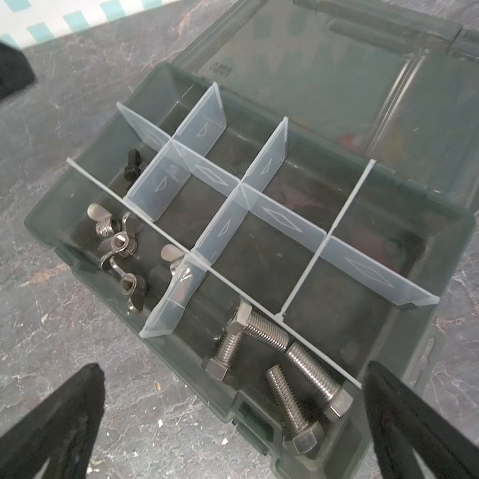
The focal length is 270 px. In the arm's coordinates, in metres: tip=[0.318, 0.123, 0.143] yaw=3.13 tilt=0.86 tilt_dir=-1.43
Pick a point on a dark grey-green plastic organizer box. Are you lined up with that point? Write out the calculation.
Dark grey-green plastic organizer box: pixel (51, 232)
Spot straight below the gripper: (259, 361)
Error right in the image: about -0.187 m
Error up in the image: about 0.105 m
Image right, in the arm's axes = (cos(yaw), sin(yaw)) = (cos(3.13), sin(3.13)) = (-1.000, 0.012)
Image up, in the arm's axes = (-sin(yaw), cos(yaw)) = (-0.012, -1.000)
Move = error right * image right + error up * image up = -0.187 * (-1.000, 0.012) + 0.105 * (-0.012, -1.000) = (0.186, -0.107) m
Target = tip + move = (0.318, 0.123) + (0.186, -0.107) = (0.504, 0.016) m
Length of the move = sqrt(0.186^2 + (-0.107)^2) = 0.215 m
Lined up (within 0.02 m)? 0.215 >= 0.02, so no
